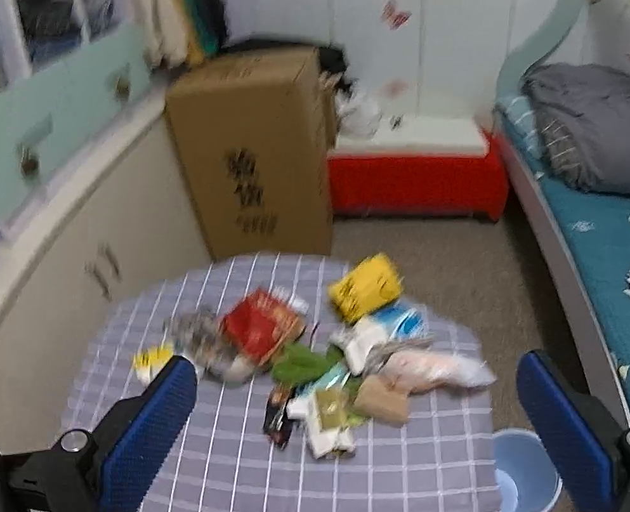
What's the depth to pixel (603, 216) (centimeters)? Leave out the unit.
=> 103.6
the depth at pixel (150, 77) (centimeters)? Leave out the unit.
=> 113.6
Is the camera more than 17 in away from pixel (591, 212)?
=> yes
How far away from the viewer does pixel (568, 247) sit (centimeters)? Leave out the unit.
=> 99.3
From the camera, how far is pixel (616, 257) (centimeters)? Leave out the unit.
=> 90.1
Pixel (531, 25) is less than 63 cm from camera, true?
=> no
